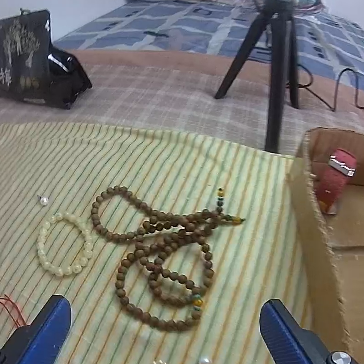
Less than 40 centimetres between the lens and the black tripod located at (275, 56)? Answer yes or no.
Yes
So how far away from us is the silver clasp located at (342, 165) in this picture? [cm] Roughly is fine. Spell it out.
Twenty centimetres
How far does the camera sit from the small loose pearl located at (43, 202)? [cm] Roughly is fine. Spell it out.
Twenty-five centimetres
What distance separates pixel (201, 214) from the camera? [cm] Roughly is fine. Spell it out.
Twenty-three centimetres
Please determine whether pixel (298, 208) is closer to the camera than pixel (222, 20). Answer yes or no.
Yes
